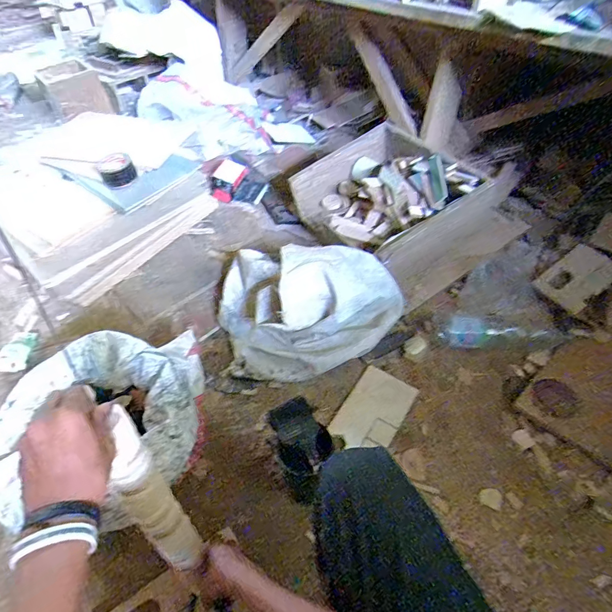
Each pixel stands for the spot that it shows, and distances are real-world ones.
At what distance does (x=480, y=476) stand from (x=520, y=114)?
1042mm

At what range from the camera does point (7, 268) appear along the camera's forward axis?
1.180m

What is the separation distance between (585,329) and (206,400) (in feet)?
3.190

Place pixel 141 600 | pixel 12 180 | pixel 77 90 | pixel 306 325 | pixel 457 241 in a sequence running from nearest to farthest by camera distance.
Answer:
pixel 141 600 → pixel 306 325 → pixel 457 241 → pixel 12 180 → pixel 77 90

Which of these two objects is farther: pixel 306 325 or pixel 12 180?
pixel 12 180

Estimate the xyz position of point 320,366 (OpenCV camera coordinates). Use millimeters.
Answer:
(36, 146, 949)

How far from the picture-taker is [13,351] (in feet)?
3.218

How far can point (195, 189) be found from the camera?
1.384 meters

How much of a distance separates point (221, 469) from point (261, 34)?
1742mm

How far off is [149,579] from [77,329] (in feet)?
2.124

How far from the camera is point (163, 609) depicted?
63.2 cm

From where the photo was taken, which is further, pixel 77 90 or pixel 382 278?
pixel 77 90

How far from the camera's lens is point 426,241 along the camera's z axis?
3.732 ft

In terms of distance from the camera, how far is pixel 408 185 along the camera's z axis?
3.560 ft

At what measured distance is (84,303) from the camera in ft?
3.598

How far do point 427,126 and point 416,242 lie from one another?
52.9cm

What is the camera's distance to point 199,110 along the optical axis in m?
1.602

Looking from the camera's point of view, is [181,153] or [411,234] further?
[181,153]

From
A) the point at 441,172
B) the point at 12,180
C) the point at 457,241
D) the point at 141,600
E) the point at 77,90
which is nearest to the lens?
the point at 141,600

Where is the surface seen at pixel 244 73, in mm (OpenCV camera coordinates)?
(-299, -1129, 1894)

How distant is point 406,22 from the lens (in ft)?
4.000

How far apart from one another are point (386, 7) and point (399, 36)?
0.143 metres

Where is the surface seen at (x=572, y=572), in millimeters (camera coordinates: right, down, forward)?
(464, 464, 680)
